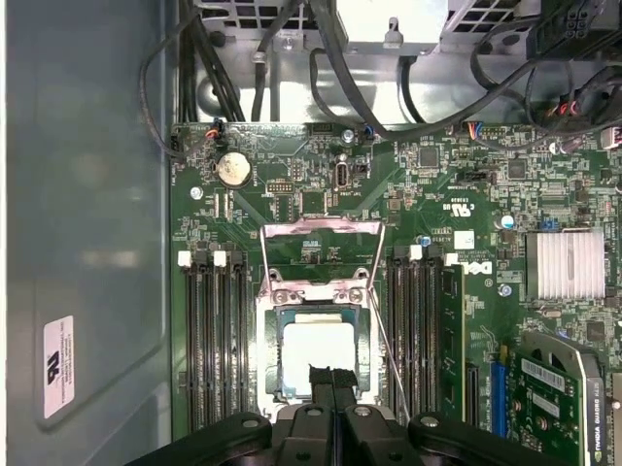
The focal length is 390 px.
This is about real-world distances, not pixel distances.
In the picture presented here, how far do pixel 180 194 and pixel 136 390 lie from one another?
115mm

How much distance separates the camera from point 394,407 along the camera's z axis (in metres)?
0.24

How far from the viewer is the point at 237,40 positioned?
0.26 metres

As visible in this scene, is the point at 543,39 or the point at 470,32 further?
the point at 470,32

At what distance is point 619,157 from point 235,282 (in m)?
0.27

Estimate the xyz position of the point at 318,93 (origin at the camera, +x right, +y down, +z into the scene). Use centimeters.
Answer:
(0.6, -9.8, 25.9)

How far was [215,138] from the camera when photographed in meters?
0.23

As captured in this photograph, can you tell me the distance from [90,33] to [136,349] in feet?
0.47

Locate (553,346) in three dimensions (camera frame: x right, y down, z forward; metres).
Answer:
(0.127, 0.056, 0.199)

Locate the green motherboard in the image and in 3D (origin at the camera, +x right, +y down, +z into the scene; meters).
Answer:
(293,184), at (-0.010, -0.034, 0.244)

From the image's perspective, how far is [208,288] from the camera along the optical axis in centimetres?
23.7

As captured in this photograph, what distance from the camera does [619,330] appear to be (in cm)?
25.2

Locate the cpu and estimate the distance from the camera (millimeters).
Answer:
(317,350), 235 millimeters

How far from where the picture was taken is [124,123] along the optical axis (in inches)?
7.17

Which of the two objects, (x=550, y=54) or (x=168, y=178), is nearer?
(x=550, y=54)

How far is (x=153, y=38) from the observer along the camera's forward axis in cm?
21.8

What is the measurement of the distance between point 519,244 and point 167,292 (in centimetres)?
22.6

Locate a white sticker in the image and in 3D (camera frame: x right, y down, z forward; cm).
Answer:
(58, 364), at (-8.5, 4.3, 12.9)

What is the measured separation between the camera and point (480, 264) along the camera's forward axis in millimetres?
248

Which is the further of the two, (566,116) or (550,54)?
(566,116)
